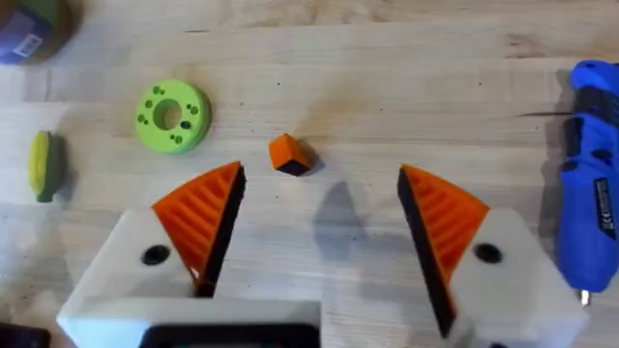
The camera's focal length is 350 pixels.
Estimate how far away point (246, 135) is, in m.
0.41
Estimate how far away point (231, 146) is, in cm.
41.2
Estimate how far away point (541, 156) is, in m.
0.35
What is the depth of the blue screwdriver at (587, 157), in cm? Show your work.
Physical span ≈ 21.8 cm
Opposite edges: (587, 60), (587, 304)
Span in the image = 304 - 60 = 244 px
Distance = focal length * physical span / span in the image = 350 * 21.8 / 244 = 31.3 cm
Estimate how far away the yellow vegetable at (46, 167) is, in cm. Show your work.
Physical span ≈ 8.8 cm
Opposite edges: (46, 131), (46, 201)
Span in the image = 201 - 131 = 70 px
Distance = focal length * physical span / span in the image = 350 * 8.8 / 70 = 44.0 cm
